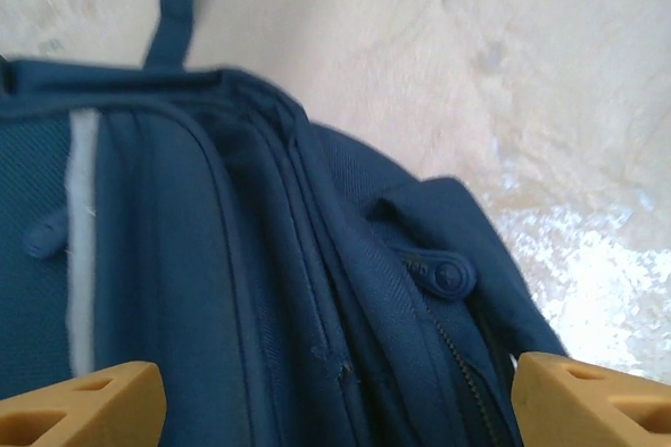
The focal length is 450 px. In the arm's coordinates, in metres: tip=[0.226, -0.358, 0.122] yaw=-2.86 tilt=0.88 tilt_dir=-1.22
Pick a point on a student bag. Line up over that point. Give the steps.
Student bag: pixel (198, 286)
Going straight down, the gripper lands at: (342, 383)
Error right in the image ≈ -0.045 m
Error up in the image ≈ 0.029 m
Image right, in the arm's axes = (cos(yaw), sin(yaw)) = (cos(-2.86), sin(-2.86)) = (-0.961, -0.278)
Image up, in the arm's axes = (-sin(yaw), cos(yaw)) = (0.278, -0.961)
Move = error right × image right + error up × image up = -0.045 × (-0.961, -0.278) + 0.029 × (0.278, -0.961) = (0.051, -0.015) m
New position = tip + move = (0.226, -0.358) + (0.051, -0.015) = (0.277, -0.373) m
Length of the move = √(0.051² + (-0.015)²) = 0.053 m
Lined up already (within 0.02 m)? 0.053 ≥ 0.02, so no
